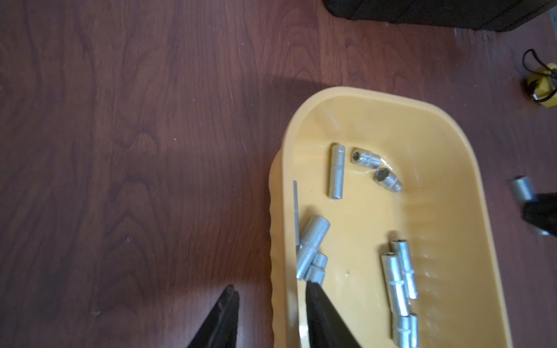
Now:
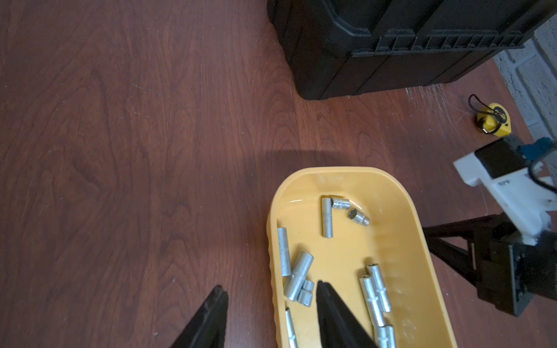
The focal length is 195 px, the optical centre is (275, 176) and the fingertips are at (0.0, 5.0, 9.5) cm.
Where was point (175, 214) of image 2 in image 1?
[135, 145]
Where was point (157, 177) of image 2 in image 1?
[106, 86]
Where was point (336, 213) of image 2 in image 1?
[357, 171]
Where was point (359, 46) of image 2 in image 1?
out of view
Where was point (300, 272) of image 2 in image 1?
[312, 243]
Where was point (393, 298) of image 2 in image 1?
[420, 282]
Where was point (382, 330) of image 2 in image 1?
[404, 320]
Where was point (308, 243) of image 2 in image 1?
[321, 206]
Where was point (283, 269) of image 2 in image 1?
[294, 234]
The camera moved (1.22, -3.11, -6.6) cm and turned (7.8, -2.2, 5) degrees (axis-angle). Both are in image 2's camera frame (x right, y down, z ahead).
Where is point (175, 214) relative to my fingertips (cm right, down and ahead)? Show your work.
Same point in image 1: (135, 145)
Lens distortion: small, but non-square pixels can throw off triangulation
Estimated depth ≈ 20.9 cm
Right of the camera ≈ -10.7 cm
Down from the camera ≈ 3.8 cm
Offset = (right, down, depth) − fingertips = (-10.7, 3.8, 20.9) − (0.0, 5.0, 9.5) = (-10.7, -1.2, 11.4) cm
Between the fingers? no
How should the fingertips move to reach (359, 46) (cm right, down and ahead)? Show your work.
Same point in image 1: out of view, so can't triangulate
Estimated depth ≈ 21.7 cm
Right of the camera ≈ 9.4 cm
Down from the camera ≈ -13.5 cm
Offset = (right, down, depth) − fingertips = (9.4, -13.5, 21.7) − (0.0, 5.0, 9.5) = (9.4, -18.5, 12.2) cm
Between the fingers? no
